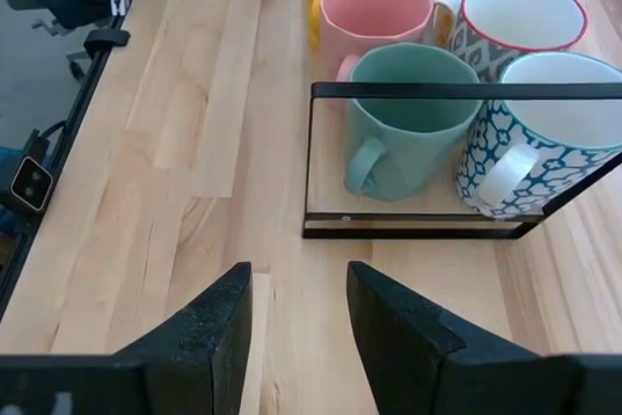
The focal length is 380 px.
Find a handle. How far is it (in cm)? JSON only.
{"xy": [514, 166], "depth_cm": 22.4}
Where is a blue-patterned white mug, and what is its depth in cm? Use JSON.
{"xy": [540, 143], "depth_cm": 22.1}
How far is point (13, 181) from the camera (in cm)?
34.7
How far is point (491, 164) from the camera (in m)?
0.260
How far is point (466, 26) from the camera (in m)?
0.274
